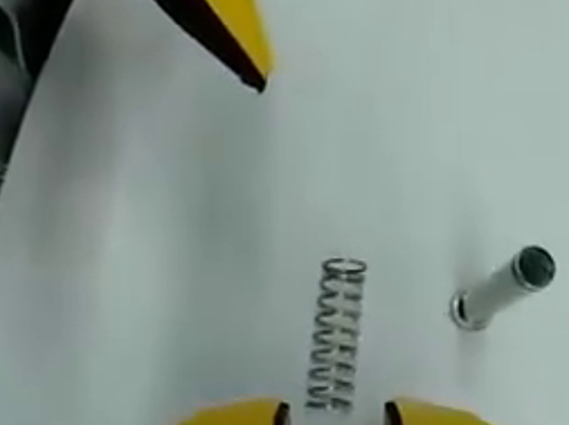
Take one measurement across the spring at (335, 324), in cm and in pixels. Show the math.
Physical size ≈ 5.4 cm
Edges: (328, 409), (342, 256)
Apparent size = √((342 − 328)² + (409 − 256)²) = 154 px
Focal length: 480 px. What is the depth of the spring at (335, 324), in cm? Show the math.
Depth = focal length × physical size / apparent size = 480 × 5.4 / 154 = 16.8 cm
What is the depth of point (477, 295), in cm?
14.3
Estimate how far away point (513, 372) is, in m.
0.153
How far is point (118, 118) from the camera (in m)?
0.198
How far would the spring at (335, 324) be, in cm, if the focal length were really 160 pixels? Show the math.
Depth = focal length × physical size / apparent size = 160 × 5.4 / 154 = 5.6 cm
